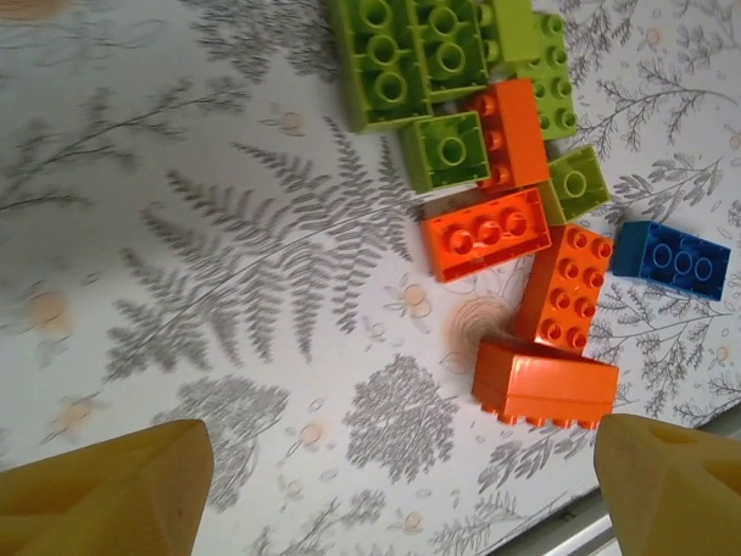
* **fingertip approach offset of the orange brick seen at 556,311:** 0.136 m
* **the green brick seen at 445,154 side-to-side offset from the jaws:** 0.022 m to the right
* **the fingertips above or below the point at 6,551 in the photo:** above
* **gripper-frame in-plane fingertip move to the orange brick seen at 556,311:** 0.080 m to the right and 0.054 m down
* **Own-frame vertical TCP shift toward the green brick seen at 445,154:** up
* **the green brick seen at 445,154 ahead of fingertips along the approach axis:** 0.152 m
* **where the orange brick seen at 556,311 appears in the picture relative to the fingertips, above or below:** above
